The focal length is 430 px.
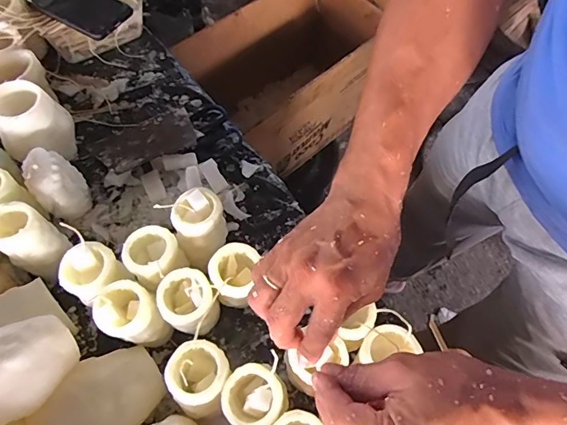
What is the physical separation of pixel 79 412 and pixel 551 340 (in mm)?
484

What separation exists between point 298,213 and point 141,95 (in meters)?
0.30

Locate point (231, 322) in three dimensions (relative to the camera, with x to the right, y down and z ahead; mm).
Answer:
(-60, 125, 483)

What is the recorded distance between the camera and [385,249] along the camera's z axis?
0.32 metres

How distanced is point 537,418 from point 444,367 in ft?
0.17

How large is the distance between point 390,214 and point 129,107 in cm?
44.7

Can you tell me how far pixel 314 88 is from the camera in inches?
30.04

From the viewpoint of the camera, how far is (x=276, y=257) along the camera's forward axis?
34.4cm

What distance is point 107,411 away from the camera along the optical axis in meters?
0.38

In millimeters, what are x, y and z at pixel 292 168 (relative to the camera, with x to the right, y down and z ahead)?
(21, -101, 987)

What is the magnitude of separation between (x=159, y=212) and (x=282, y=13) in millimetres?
560

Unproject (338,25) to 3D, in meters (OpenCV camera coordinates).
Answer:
(0.126, -0.433, 0.993)

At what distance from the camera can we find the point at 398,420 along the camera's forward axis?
0.24 meters

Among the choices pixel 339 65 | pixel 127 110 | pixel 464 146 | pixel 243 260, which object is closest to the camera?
pixel 243 260

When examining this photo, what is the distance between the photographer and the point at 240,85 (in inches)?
37.40

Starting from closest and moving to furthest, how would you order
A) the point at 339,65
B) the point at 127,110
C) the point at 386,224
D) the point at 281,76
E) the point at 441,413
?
the point at 441,413
the point at 386,224
the point at 127,110
the point at 339,65
the point at 281,76

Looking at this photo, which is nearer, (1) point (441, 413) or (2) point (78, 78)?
(1) point (441, 413)

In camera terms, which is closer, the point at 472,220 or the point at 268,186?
the point at 268,186

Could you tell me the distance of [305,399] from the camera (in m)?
0.45

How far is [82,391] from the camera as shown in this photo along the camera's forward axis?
0.39 meters

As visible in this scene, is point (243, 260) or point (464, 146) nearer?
point (243, 260)

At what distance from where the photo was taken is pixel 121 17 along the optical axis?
0.58 m

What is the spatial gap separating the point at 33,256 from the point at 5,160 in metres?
0.16
